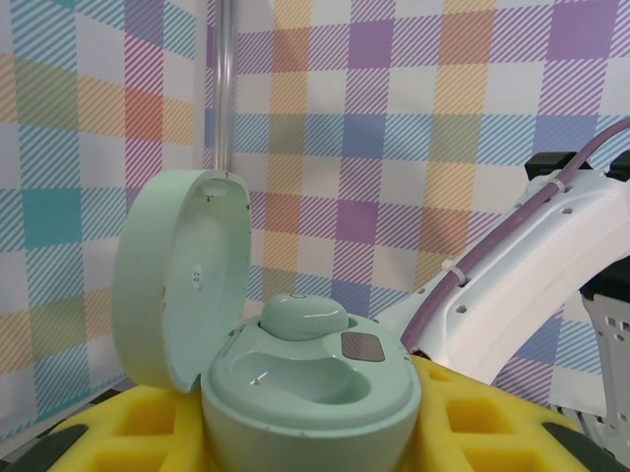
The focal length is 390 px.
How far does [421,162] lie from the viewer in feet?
2.463

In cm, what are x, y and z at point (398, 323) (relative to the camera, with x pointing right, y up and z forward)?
(5.3, -5.1, 22.9)

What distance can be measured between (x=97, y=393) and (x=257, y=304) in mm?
382

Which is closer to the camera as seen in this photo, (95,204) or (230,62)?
(95,204)

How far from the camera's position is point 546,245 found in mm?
215

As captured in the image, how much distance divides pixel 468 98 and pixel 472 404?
74.2 cm

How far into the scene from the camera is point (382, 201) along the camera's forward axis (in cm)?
79.1

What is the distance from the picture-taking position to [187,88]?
815 mm

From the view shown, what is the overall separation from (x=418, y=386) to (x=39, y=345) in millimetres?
690

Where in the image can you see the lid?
(183, 275)

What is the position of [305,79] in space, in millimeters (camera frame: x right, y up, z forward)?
(-8, 340, 828)

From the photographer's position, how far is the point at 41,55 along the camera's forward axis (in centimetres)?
54.4

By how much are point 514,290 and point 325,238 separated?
0.645 m

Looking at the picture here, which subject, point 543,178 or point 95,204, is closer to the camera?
point 543,178

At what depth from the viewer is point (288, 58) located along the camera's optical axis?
83.7 cm

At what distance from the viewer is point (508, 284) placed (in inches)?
8.38

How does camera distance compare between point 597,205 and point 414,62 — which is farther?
point 414,62

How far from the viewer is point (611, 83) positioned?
2.022ft
